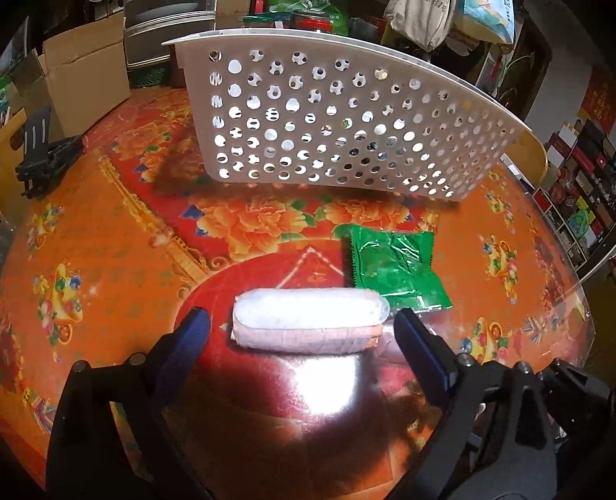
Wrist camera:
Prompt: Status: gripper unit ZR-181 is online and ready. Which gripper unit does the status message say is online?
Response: ZR-181

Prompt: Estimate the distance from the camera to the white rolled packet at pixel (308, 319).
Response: About 106 millimeters from the camera.

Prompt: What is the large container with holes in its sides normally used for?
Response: Holding or storing things

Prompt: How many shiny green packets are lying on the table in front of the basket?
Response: There is one shiny green packet.

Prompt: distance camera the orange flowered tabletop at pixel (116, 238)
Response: Approximately 146 millimeters.

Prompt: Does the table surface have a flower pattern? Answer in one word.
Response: Yes

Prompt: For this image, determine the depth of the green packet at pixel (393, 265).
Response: That's 149 millimeters.

